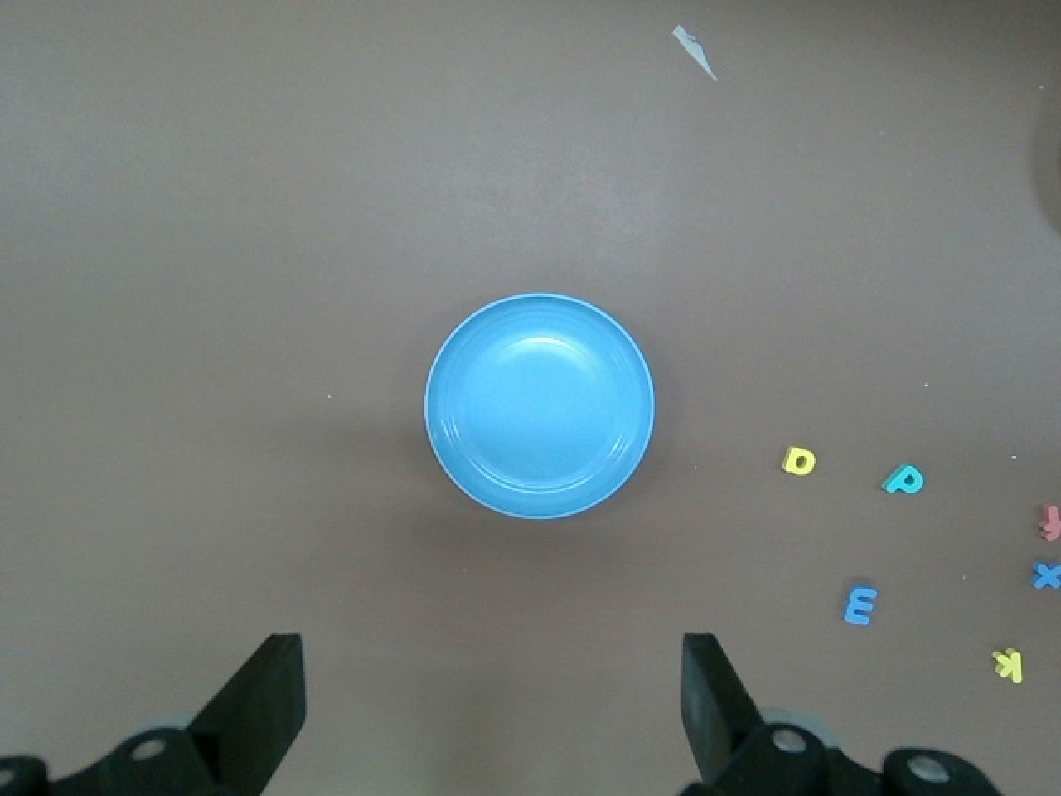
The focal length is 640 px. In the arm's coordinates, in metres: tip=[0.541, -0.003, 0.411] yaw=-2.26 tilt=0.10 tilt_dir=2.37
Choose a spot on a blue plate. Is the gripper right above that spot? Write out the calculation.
Blue plate: at (539, 407)
Where the gripper would land: (527, 388)
Gap right in the image ~ 0.010 m
Gap up in the image ~ -0.017 m
Image right, in the arm's axes = (cos(yaw), sin(yaw)) = (cos(-2.26), sin(-2.26)) = (-0.636, -0.772)
Image up, in the arm's axes = (-sin(yaw), cos(yaw)) = (0.772, -0.636)
Move = gap right * image right + gap up * image up = 0.010 * (-0.636, -0.772) + (-0.017) * (0.772, -0.636) = (-0.019, 0.003) m
New position = tip + move = (0.541, -0.003) + (-0.019, 0.003) = (0.522, 0.000) m
Length of the move = sqrt((-0.019)**2 + 0.003**2) = 0.019 m
Lined up (within 0.02 m)? 0.019 < 0.02, so yes
